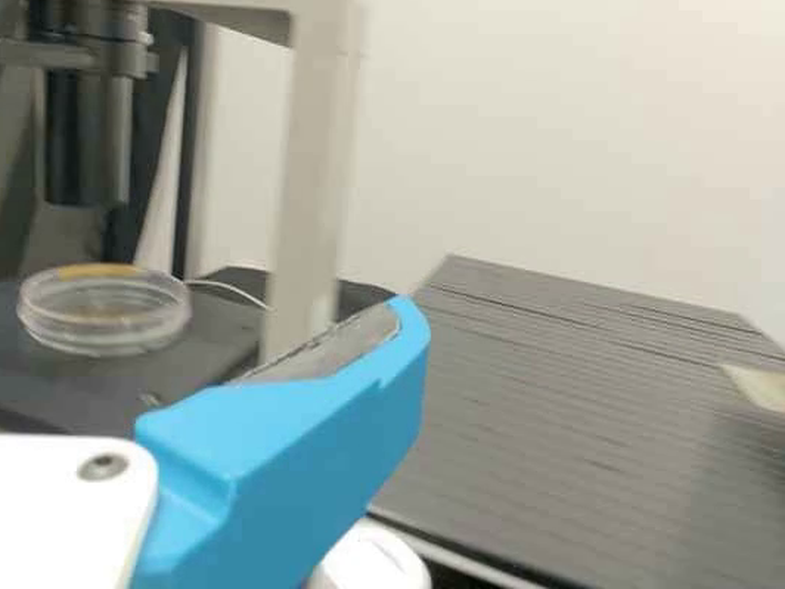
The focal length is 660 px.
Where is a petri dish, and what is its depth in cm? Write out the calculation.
Location: (84, 309)
Edge pixels: (18, 310), (191, 310)
Apparent size = 191 − 18 = 173 px
Physical size ≈ 8.7 cm
Distance = focal length × physical size ÷ apparent size = 660 × 8.7 ÷ 173 = 33.2 cm
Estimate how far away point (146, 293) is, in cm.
37.5
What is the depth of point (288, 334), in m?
0.305
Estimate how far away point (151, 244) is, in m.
1.056
